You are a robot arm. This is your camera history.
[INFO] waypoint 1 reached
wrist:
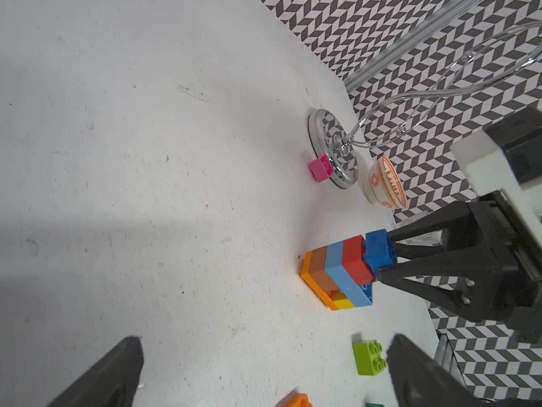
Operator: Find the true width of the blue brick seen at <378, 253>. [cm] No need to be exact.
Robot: 3
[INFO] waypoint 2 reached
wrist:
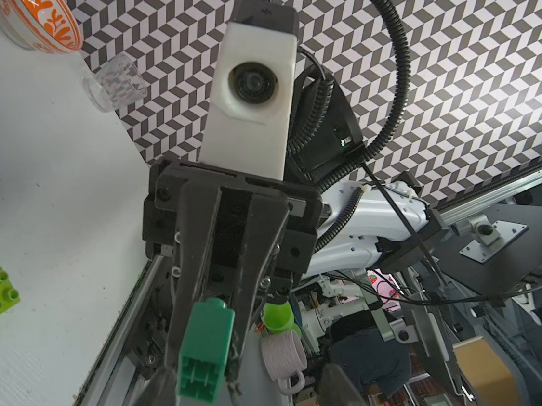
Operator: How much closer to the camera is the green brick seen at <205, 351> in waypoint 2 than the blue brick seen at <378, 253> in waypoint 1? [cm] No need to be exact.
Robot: 12
